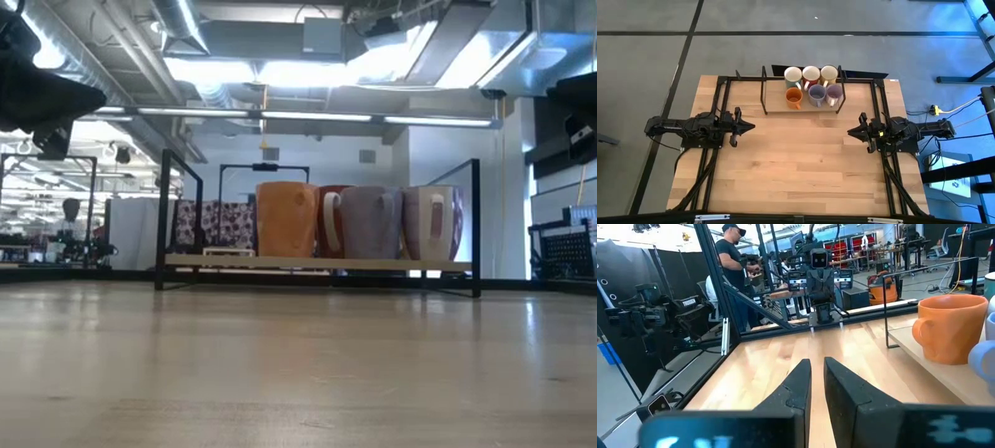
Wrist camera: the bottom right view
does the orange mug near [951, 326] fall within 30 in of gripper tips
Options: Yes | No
Yes
